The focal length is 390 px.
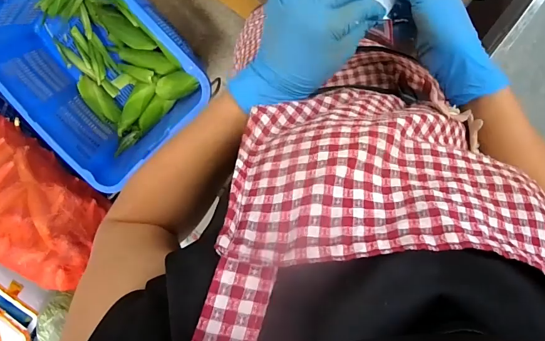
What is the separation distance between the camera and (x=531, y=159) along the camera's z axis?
0.287m

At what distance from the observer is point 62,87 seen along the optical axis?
1.174 metres

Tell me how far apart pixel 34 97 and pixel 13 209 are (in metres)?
0.352

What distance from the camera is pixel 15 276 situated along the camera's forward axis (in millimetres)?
1286

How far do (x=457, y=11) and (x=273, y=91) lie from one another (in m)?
0.175

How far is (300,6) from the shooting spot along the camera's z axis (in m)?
0.274

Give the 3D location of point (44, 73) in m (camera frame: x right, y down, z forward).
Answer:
(-0.785, -0.311, 1.126)

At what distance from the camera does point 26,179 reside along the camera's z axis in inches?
39.45

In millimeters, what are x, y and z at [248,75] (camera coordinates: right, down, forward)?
(-20, -78, 312)

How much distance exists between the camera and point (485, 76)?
0.275 metres

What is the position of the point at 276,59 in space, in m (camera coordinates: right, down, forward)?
(0.003, -0.088, 0.296)

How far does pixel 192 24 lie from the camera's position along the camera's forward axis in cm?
121.7

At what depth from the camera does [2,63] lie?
3.174 ft

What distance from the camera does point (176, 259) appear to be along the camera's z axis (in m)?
0.184
